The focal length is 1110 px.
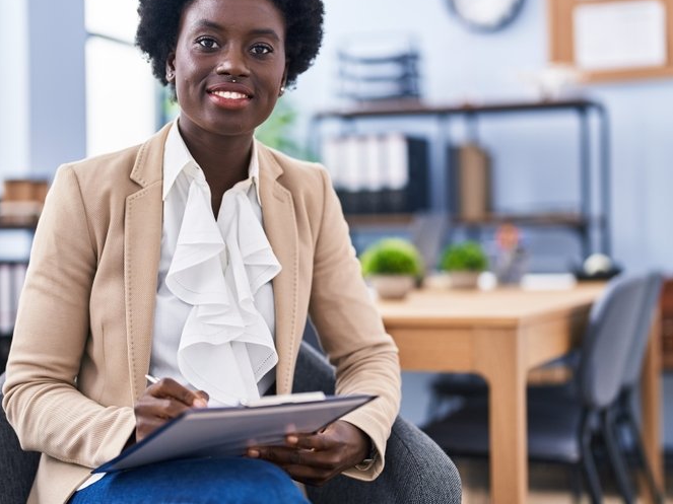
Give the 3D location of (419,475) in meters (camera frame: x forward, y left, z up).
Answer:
(1.55, -0.12, -0.31)

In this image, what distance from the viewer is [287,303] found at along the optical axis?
5.26ft

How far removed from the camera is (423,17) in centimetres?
470

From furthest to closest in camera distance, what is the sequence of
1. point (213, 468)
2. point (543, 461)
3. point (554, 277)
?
point (554, 277) > point (543, 461) > point (213, 468)

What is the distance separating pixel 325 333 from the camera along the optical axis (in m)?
1.75

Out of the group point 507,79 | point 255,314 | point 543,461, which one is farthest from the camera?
point 507,79

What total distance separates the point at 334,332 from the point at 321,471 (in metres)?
0.33

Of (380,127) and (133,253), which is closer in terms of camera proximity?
(133,253)

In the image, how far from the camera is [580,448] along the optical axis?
2.49 metres

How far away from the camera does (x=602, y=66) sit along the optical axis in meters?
4.46

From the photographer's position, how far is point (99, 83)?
13.9 ft

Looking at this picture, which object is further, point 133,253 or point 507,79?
point 507,79

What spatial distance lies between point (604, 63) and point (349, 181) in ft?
3.70

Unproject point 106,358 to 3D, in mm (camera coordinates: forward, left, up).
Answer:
(1473, 308, -142)

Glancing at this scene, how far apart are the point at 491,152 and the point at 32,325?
3393 millimetres

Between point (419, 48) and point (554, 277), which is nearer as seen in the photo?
point (554, 277)

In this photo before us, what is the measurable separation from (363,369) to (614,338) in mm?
1044

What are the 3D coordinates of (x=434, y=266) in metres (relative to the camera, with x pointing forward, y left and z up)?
(4.12, -0.37, -0.05)

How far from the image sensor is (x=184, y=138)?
5.33 ft

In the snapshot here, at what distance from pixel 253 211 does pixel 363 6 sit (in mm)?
3291

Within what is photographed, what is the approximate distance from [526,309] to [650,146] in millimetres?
2331

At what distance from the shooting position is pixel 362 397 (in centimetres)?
132

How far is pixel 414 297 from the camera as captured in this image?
2760 millimetres
